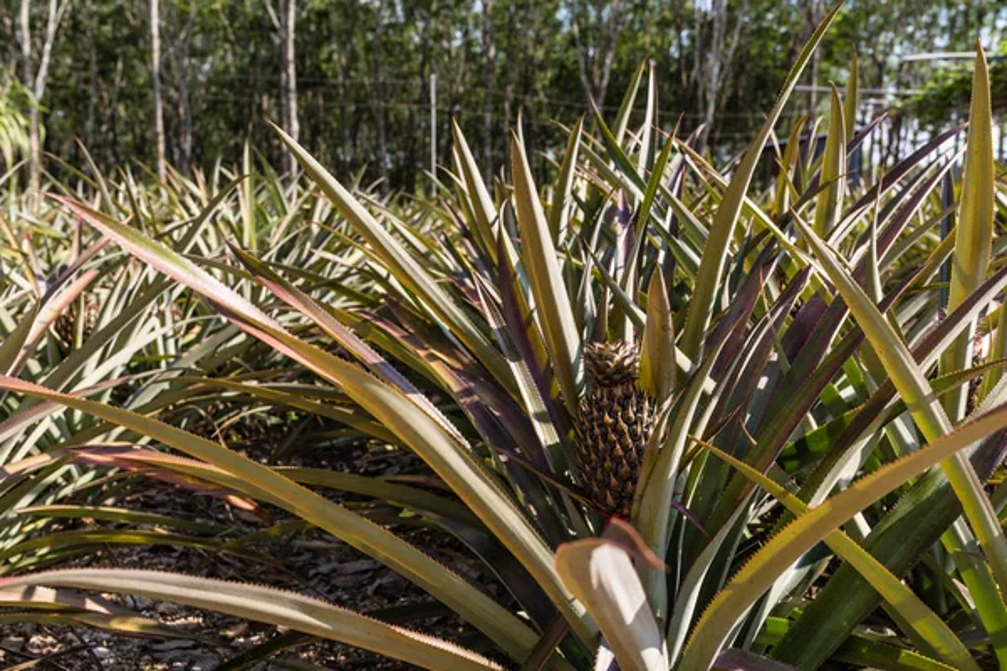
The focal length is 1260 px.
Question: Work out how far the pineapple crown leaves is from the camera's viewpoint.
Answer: 1.32 meters

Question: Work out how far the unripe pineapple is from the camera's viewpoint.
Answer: 1.33 meters

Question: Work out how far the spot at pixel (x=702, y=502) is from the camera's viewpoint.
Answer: 1.38 meters

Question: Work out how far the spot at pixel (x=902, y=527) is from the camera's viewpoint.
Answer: 1.25 meters

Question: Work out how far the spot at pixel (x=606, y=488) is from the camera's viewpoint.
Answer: 1.34 meters

